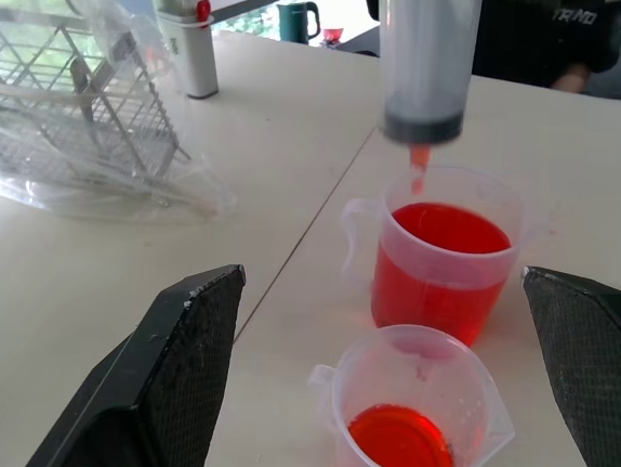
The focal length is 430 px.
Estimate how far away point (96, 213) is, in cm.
37.8
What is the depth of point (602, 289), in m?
0.08
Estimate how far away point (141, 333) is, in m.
0.07
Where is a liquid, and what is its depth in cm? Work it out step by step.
Location: (396, 436)
Endpoints: (356, 417), (453, 466)
Apparent span = √((453 - 356)² + (466 - 417)²) = 109 px
Real span ≈ 5.8 cm
Distance = focal length × real span / apparent span = 430 × 5.8 / 109 = 22.9 cm
